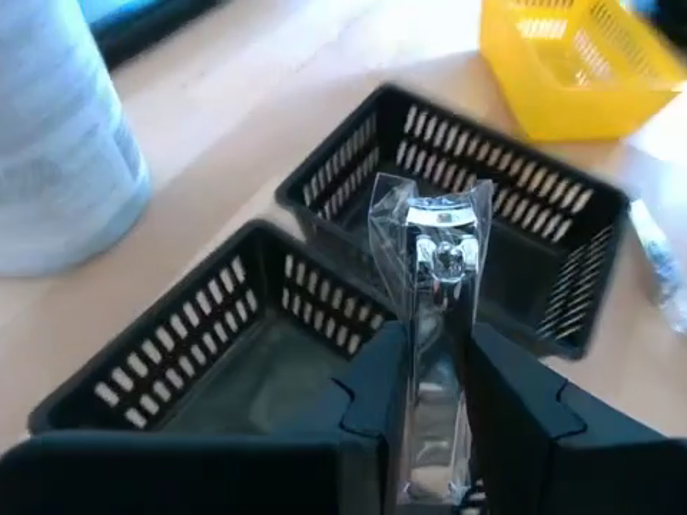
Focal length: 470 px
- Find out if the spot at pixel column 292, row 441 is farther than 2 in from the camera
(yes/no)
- no
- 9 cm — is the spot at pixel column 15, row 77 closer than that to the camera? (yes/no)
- no
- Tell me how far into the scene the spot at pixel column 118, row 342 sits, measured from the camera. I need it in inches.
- It's about 7 in away.
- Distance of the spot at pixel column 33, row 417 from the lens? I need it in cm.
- It's about 16 cm away.
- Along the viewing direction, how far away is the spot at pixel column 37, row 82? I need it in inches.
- Approximately 7 in.
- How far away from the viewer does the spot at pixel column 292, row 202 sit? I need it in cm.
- Looks like 22 cm.
